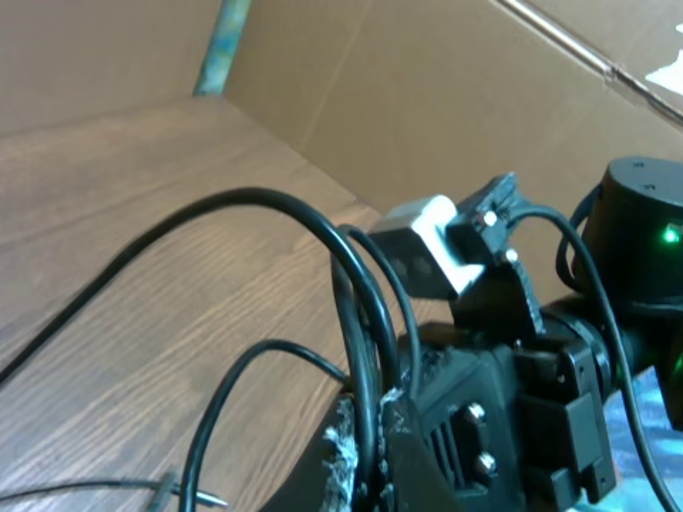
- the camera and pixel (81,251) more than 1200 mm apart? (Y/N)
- N
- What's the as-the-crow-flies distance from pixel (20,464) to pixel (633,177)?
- Straight line: 50.0 cm.
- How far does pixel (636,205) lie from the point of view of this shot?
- Looks like 19.1 cm.
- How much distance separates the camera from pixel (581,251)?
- 21.0 cm.
